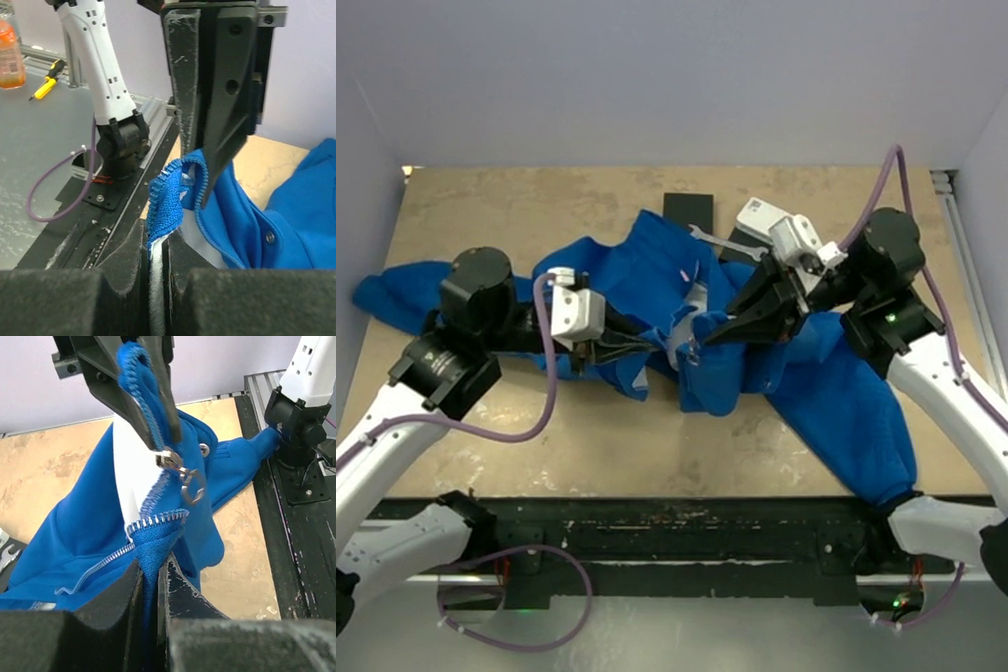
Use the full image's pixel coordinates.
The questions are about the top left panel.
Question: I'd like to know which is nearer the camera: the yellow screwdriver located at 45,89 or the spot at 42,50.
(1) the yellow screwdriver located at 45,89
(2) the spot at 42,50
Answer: (1)

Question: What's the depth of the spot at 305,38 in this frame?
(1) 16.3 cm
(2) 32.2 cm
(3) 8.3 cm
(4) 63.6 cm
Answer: (4)

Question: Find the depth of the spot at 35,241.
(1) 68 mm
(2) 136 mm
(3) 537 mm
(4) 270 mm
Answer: (3)

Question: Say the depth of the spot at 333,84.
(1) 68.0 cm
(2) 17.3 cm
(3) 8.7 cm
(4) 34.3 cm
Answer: (1)

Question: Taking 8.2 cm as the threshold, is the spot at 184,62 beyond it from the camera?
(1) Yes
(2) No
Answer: (1)

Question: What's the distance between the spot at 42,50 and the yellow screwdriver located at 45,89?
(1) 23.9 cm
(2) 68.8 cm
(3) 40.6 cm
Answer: (1)

